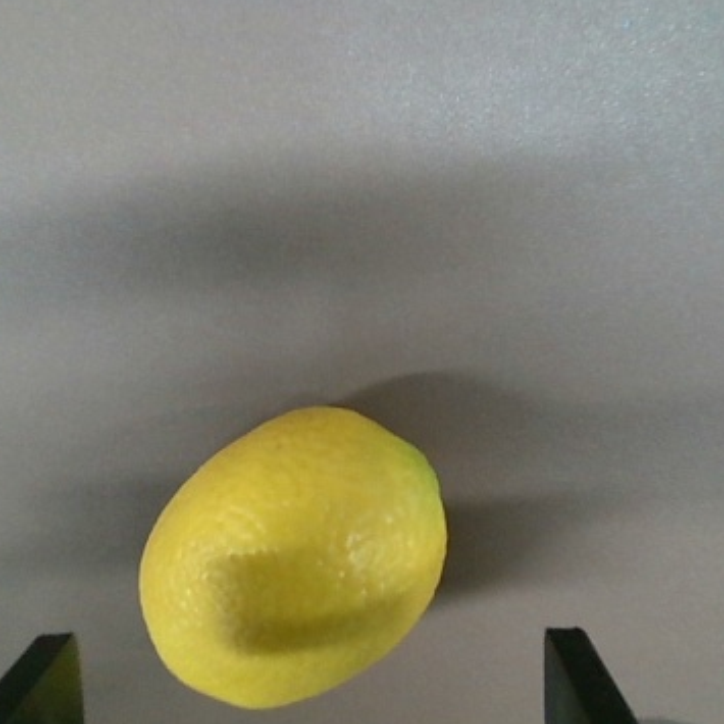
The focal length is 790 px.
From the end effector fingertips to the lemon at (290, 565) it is 1.6cm.
